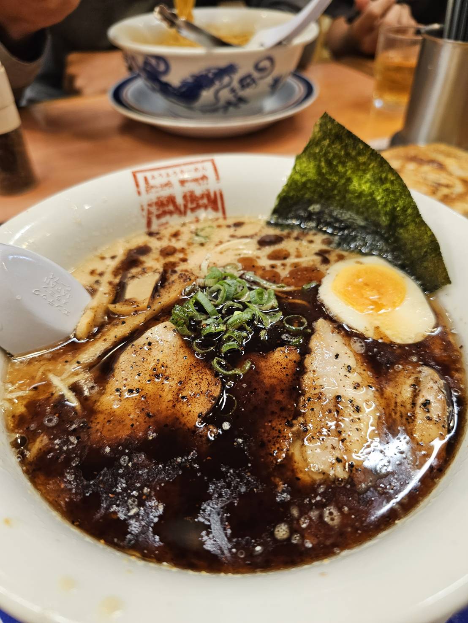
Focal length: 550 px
Looking at this photo, would you say the spot at pixel (161,209) is nearer to the camera than the white plate at pixel (211,125)?
[1] No
[2] Yes
-> 2
Say which is nearer to the lens: the spot at pixel (113,5) or the drinking glass at pixel (395,65).
[1] the drinking glass at pixel (395,65)
[2] the spot at pixel (113,5)
-> 1
Quick sanity check: the spot at pixel (172,473) more than 55 cm out from the camera?
[1] Yes
[2] No
-> 2
From the camera, how far is the spot at pixel (204,16)?
[1] 122.4 cm
[2] 56.8 cm
-> 2
